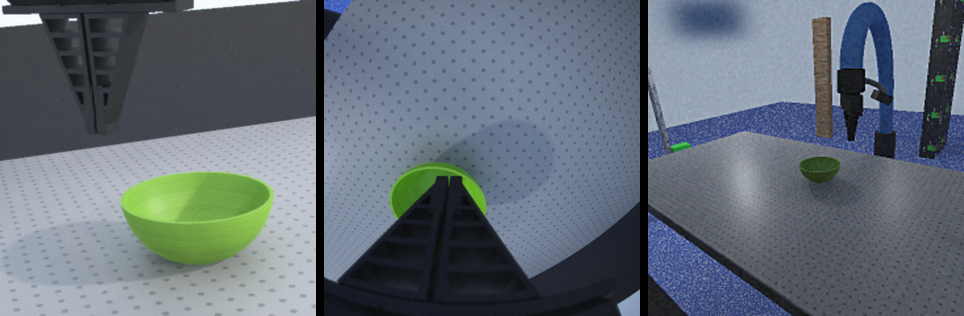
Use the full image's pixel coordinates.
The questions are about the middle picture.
point (431,116)-point (517,245) closer to camera: point (431,116)
point (448,221)-point (538,34) closer to camera: point (448,221)
point (525,179)-point (341,74) closer to camera: point (341,74)
real distance point (431,116) to point (525,179) (meters): 0.156
